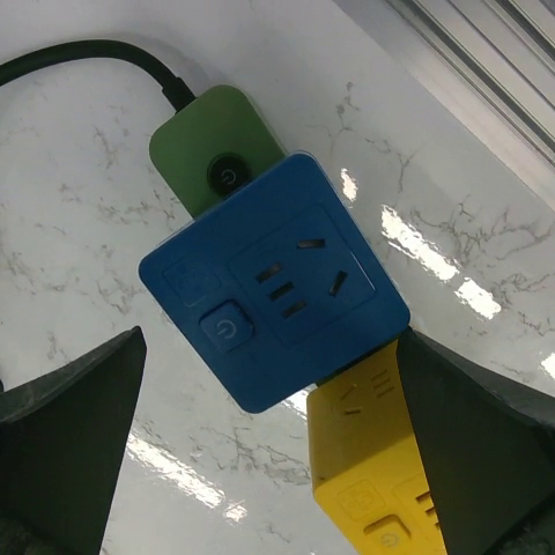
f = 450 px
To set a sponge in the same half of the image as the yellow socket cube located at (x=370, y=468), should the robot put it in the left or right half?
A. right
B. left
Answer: A.
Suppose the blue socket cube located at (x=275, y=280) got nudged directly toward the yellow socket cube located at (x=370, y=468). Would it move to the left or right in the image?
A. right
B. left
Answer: A.
